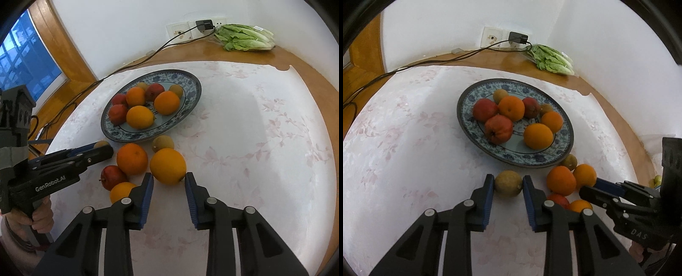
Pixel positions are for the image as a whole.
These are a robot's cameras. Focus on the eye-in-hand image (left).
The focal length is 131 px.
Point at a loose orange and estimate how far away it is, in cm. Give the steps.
Pixel: (168, 166)
Endpoints: (155, 154), (182, 179)
Apparent span = sqrt((182 - 155)^2 + (179 - 154)^2) = 37 px
Physical span ≈ 3.5 cm
Distance from the camera = focal length * physical span / apparent span = 131 * 3.5 / 37 = 12.4 cm
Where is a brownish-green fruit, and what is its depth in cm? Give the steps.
Pixel: (163, 143)
Endpoints: (152, 145), (173, 141)
Apparent span = sqrt((173 - 152)^2 + (145 - 141)^2) = 21 px
Physical span ≈ 2.3 cm
Distance from the camera = focal length * physical span / apparent span = 131 * 2.3 / 21 = 14.3 cm
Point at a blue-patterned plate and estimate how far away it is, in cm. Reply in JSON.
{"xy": [190, 101], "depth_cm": 17.4}
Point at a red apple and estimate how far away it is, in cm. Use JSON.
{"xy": [113, 176], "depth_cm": 12.7}
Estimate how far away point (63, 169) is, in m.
0.087
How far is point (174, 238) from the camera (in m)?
0.101
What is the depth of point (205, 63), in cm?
25.6
